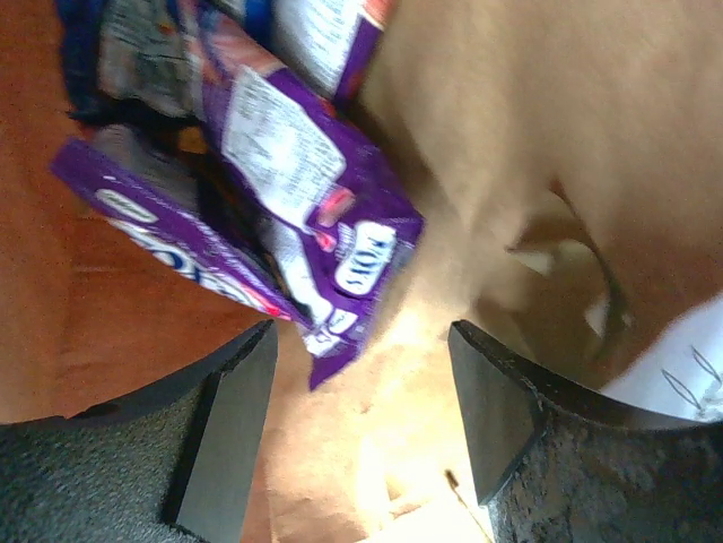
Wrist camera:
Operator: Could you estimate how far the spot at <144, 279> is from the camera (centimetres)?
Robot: 31.5
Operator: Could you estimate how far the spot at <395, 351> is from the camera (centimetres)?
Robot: 19.9
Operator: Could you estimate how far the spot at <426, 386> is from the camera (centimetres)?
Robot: 18.4
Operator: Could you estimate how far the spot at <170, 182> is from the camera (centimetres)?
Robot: 22.4
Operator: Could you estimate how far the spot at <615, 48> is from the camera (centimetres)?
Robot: 10.3
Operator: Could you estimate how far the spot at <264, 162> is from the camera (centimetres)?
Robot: 19.5
